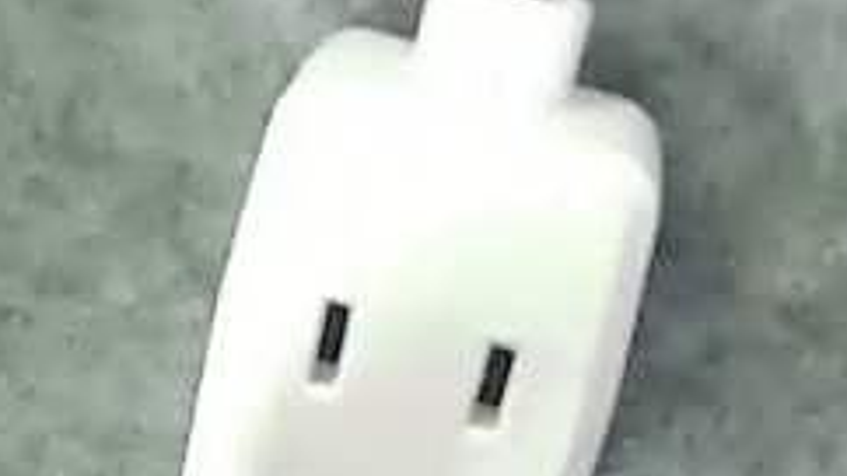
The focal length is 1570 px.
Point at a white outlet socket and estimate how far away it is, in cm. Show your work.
Location: (414, 379)
Opposite edges: (221, 282), (621, 387)
Size in pixels = √((621 − 221)² + (387 − 282)²) = 414 px
Actual size ≈ 3.2 cm
Depth = focal length × actual size / size in pixels = 1570 × 3.2 / 414 = 12.1 cm
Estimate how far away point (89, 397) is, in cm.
13.8
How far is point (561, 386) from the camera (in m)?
0.119
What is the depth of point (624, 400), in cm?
13.7
